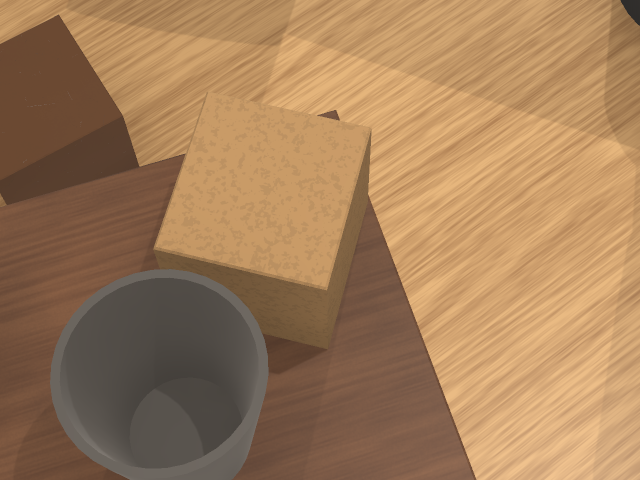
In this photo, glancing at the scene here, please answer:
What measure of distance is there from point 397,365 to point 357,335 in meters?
0.019

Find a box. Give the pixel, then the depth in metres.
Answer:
[270,211], 0.422 metres

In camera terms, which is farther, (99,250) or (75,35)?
(75,35)

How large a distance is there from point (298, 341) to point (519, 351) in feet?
0.390

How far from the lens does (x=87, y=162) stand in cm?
53.5

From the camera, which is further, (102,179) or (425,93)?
(425,93)

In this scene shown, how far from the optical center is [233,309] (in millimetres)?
394

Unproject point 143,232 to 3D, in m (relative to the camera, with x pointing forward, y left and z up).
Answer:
(0.489, 0.071, 0.003)

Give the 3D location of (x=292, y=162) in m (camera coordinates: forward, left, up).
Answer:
(0.430, 0.010, 0.027)

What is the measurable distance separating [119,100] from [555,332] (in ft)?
0.767

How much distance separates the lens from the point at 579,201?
1.860ft

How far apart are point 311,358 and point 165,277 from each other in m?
0.091

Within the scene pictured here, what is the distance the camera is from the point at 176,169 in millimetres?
501

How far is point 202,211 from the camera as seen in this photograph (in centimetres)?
42.3

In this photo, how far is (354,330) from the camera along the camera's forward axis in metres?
0.472

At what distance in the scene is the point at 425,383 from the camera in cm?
46.3

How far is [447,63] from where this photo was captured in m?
0.598

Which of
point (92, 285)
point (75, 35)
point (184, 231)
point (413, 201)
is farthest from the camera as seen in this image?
point (75, 35)
